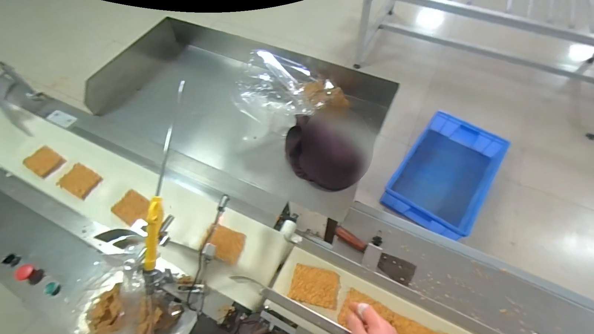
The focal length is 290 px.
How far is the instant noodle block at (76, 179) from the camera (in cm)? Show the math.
Edges: (65, 173), (90, 192)
Real span: about 8.0 cm
Span in the image = sqrt((90 - 65)^2 + (192 - 173)^2) = 31 px
Distance = focal length * real span / span in the image = 290 * 8.0 / 31 = 74.8 cm
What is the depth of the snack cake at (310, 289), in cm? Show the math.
Edges: (291, 280), (338, 291)
Real span: about 9.8 cm
Span in the image = sqrt((338 - 291)^2 + (291 - 280)^2) = 48 px
Distance = focal length * real span / span in the image = 290 * 9.8 / 48 = 59.2 cm
